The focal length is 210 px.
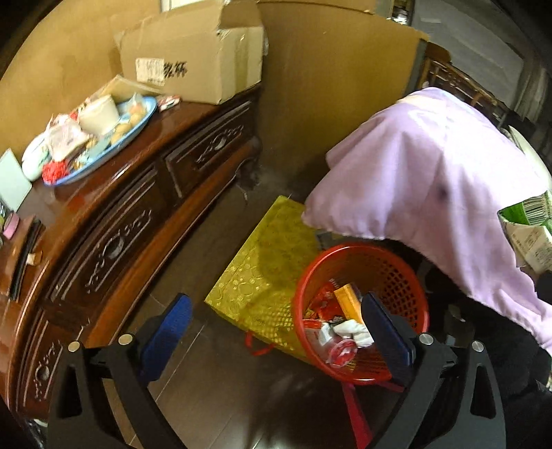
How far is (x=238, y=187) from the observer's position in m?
0.816

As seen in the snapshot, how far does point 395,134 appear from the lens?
225 millimetres

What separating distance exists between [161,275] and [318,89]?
28.81 inches

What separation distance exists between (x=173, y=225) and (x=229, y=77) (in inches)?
14.22

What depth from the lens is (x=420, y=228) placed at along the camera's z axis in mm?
251

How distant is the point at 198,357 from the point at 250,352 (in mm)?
149

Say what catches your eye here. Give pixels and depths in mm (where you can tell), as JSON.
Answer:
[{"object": "red mesh basket", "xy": [397, 273]}, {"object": "cardboard box", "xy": [193, 59]}, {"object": "purple-covered bed", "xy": [431, 180], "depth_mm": 213}, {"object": "carved dark wooden sideboard", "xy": [114, 242], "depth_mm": 302}, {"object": "cartons", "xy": [531, 228]}, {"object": "yellow bag", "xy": [266, 273], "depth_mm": 470}]

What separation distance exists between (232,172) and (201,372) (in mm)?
579

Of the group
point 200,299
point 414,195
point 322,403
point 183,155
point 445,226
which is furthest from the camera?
point 200,299

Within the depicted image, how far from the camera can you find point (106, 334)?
1.028 feet

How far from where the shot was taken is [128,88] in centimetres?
31.7

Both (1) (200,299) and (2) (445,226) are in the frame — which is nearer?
(2) (445,226)

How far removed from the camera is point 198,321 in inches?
21.36

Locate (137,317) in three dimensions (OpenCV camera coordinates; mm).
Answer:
(-431, 255, 519)

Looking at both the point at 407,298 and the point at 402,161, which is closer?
the point at 402,161

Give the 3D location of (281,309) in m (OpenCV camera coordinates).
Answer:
(0.009, 0.156, 0.426)

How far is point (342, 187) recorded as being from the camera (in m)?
0.295

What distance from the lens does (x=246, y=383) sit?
1.518ft
